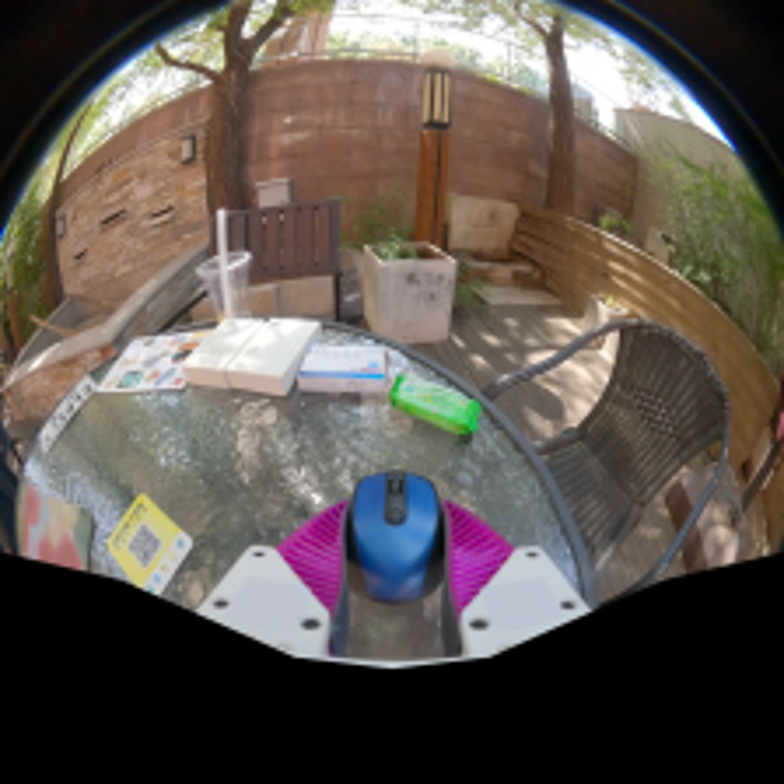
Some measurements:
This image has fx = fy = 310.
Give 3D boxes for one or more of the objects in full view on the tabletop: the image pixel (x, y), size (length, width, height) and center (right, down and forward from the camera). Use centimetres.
1. green plastic packet: [442, 407], [9.2, 3.7, 1.9], [4.2, 1.6, 30.2] cm

